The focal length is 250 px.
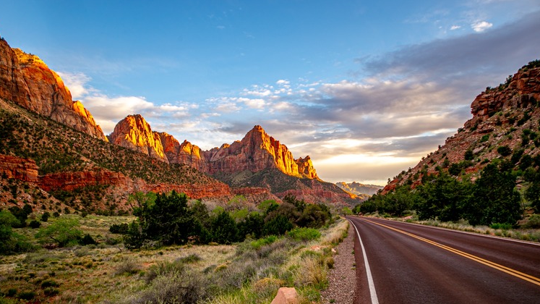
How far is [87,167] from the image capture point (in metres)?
61.8

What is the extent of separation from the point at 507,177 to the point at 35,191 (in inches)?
2862

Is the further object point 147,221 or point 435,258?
point 147,221

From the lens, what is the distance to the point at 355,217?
221ft

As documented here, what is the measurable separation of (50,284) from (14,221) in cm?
2662

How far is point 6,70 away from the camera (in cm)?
7998

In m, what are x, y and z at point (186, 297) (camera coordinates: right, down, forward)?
(-2.93, 5.11, 8.67)

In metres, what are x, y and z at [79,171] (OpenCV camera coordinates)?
(-45.81, 4.82, 60.11)

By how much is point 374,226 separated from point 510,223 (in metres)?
14.1

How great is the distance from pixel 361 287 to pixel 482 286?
9.16 feet

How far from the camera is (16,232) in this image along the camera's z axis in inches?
1218

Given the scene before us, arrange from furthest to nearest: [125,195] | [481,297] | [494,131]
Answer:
[125,195]
[494,131]
[481,297]

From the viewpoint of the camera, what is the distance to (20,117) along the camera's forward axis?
193ft

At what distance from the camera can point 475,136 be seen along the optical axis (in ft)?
188

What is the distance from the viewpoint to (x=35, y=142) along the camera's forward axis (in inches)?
2230

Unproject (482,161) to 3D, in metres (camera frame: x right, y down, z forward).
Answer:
(39.20, 1.68, 44.85)

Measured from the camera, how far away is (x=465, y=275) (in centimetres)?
697

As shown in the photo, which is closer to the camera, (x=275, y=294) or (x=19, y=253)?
(x=275, y=294)

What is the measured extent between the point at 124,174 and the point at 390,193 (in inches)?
3037

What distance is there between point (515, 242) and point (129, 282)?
22566mm

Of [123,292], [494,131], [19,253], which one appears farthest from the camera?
[494,131]

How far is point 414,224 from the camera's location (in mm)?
30218
